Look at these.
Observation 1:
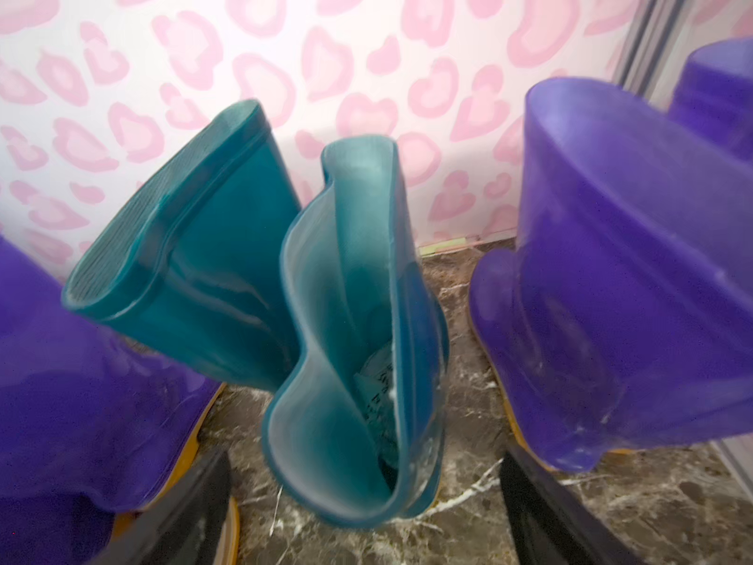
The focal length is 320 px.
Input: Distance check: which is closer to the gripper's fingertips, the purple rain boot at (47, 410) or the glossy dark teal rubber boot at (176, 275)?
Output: the glossy dark teal rubber boot
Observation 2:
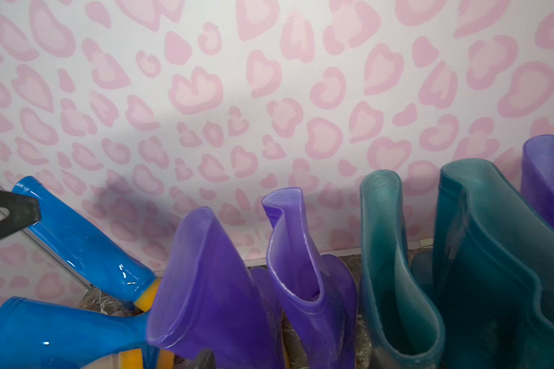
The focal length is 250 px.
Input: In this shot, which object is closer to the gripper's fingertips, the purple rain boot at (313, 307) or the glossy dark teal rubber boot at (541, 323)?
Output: the purple rain boot
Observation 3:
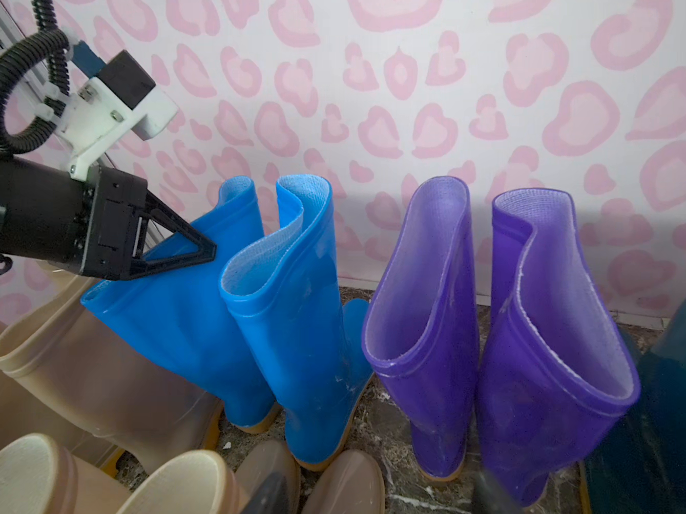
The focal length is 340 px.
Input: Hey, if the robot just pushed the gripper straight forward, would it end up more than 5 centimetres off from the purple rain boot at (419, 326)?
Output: no
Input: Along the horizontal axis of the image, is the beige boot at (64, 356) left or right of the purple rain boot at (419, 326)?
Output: left
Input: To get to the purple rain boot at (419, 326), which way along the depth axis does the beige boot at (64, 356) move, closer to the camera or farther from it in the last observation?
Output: closer
